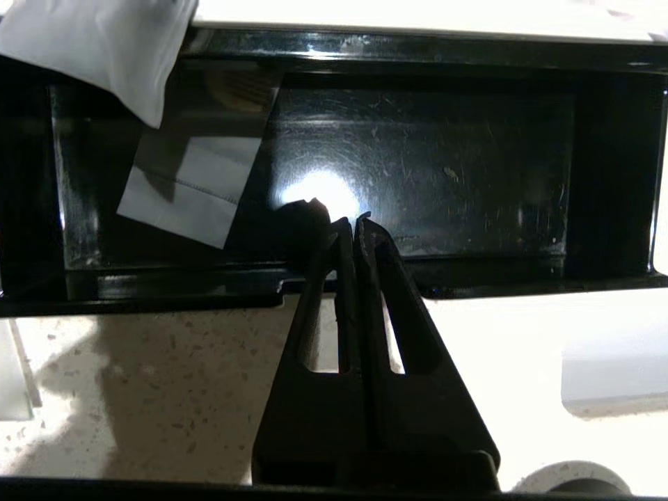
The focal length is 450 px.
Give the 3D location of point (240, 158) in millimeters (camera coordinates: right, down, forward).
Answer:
(-34, -33, 162)

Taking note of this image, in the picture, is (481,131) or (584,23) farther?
(481,131)

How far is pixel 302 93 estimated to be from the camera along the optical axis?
0.529 ft

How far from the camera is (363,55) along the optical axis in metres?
0.116

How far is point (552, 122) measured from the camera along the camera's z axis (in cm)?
17.8

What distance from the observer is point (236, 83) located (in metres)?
0.155

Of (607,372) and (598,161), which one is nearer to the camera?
(598,161)

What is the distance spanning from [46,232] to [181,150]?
53mm

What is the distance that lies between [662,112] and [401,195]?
0.086m

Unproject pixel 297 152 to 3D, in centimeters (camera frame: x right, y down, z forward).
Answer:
(-1.4, -3.6, 16.5)

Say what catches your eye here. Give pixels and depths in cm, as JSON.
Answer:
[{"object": "drawer", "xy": [316, 181], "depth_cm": 16.8}, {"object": "long sachet", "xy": [99, 52], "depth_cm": 9.4}]

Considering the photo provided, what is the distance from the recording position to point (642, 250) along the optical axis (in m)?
0.152

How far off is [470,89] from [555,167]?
0.047 metres

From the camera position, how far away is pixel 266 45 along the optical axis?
0.112m

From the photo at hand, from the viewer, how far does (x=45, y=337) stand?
0.565ft

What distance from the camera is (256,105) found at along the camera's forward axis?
15.9 cm

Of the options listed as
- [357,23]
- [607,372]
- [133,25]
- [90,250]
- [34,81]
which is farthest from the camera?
[607,372]

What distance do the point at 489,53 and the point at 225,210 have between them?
0.325 ft
